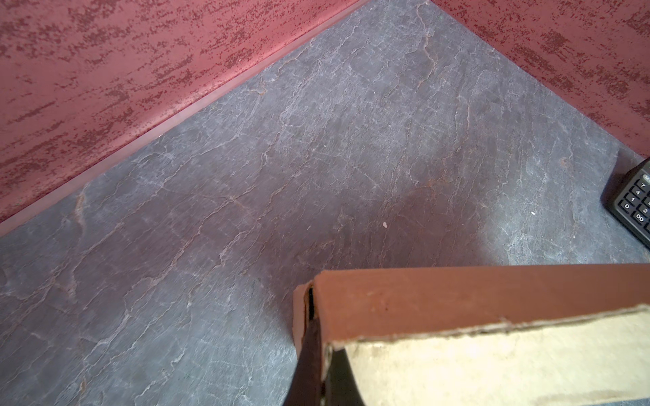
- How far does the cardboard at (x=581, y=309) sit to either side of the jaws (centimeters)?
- I'd say 11.1 centimeters to the right.
